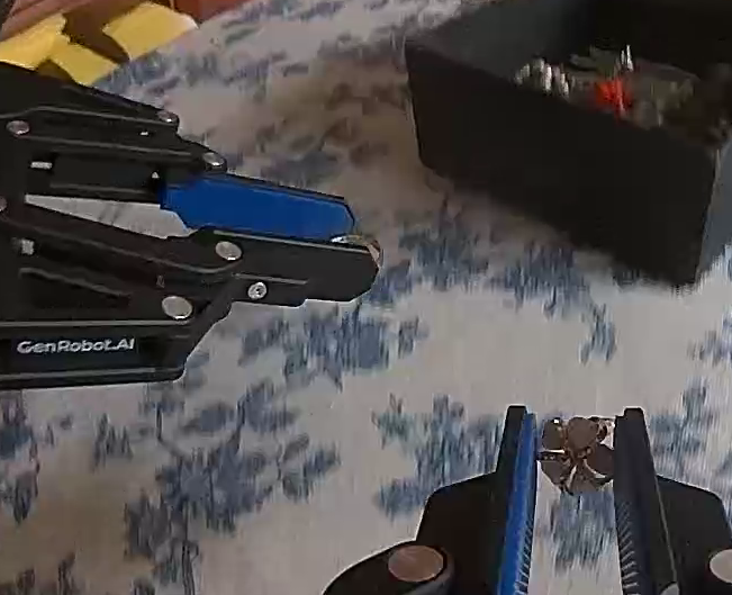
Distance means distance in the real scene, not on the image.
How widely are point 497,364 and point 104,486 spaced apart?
5.11 inches

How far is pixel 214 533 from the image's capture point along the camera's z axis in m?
0.184

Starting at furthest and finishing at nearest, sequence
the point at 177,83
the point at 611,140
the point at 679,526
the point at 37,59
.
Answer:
the point at 37,59 → the point at 177,83 → the point at 611,140 → the point at 679,526

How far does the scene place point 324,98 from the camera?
0.339 metres

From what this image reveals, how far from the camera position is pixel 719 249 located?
0.688 ft

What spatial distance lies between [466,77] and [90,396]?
0.170 m

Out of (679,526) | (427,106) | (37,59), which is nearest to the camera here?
(679,526)

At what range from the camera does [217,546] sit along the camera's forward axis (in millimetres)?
181

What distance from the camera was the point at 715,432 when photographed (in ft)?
0.563

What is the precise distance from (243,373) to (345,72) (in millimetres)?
196

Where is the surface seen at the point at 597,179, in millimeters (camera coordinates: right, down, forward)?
(73, -38, 209)

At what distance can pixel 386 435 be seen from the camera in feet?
0.641

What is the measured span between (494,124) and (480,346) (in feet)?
0.256

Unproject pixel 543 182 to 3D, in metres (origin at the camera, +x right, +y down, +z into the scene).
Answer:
(0.060, -0.039, 0.230)

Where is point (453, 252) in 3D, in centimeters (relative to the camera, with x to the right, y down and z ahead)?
(3.1, -1.6, 24.3)

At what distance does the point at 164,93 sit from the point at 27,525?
10.26 inches

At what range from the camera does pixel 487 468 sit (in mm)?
182

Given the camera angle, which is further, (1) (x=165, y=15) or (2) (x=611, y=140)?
(1) (x=165, y=15)

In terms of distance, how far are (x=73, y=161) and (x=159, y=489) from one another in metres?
0.096

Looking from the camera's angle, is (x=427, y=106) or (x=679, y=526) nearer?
(x=679, y=526)

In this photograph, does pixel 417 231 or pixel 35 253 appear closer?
pixel 35 253

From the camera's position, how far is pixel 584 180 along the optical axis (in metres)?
0.213

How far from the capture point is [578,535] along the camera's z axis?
16.2 centimetres
